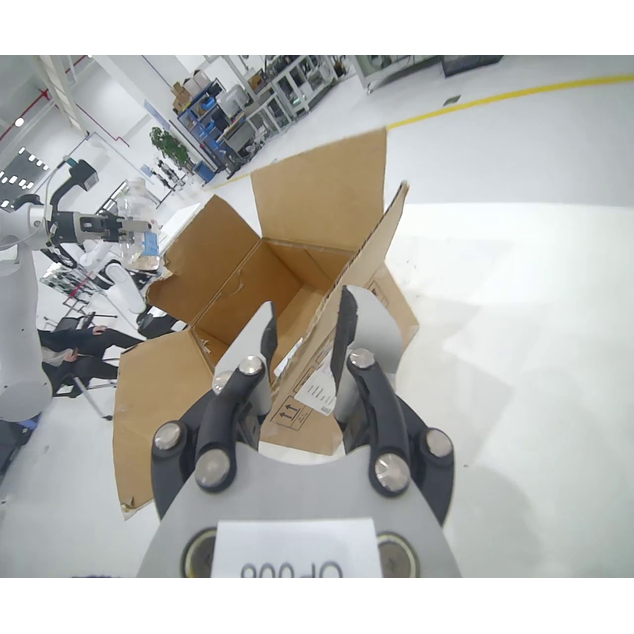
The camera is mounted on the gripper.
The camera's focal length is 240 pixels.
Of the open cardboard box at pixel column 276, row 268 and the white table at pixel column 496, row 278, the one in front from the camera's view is the white table.
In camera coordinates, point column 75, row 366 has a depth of 1.98 m.
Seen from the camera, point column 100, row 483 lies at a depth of 1.81 m.
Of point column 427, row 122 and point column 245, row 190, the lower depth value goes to point column 427, row 122.
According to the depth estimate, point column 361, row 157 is 0.23 m from the camera.
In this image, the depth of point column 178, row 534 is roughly 0.05 m.
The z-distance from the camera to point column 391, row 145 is 1.87 m.
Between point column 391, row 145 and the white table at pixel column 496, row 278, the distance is 2.07 m.
